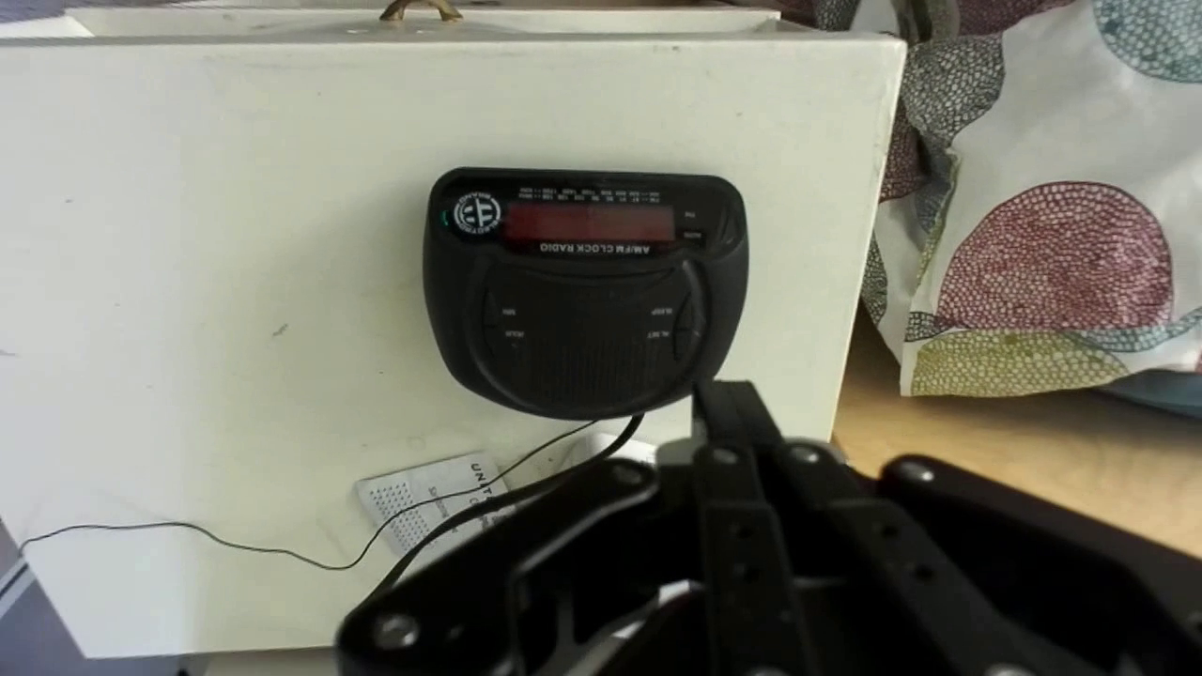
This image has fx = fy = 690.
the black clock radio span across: 13.2 cm
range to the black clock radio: 28.8 cm
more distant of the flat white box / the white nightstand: The flat white box
